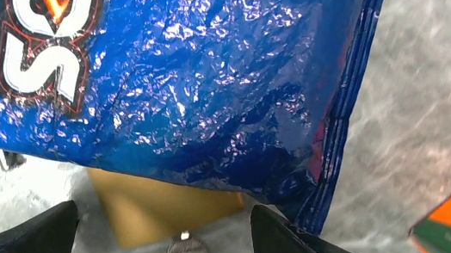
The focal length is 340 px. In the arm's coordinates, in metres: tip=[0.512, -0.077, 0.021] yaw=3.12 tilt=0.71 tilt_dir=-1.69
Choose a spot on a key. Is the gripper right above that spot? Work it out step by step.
Key: at (187, 252)
Spot straight below the gripper: (163, 210)
Offset right in the image ~ 0.010 m
Offset up in the image ~ -0.019 m
Image right, in the arm's axes = (cos(yaw), sin(yaw)) = (cos(3.12), sin(3.12)) = (-1.000, 0.022)
Image up, in the arm's axes = (-sin(yaw), cos(yaw)) = (-0.022, -1.000)
Move = offset right * image right + offset up * image up = 0.010 * (-1.000, 0.022) + (-0.019) * (-0.022, -1.000) = (-0.010, 0.019) m
New position = tip + move = (0.512, -0.077) + (-0.010, 0.019) = (0.502, -0.058) m
Distance to move = sqrt((-0.010)**2 + 0.019**2) = 0.021 m
Lined up (within 0.02 m)? 0.021 >= 0.02, so no
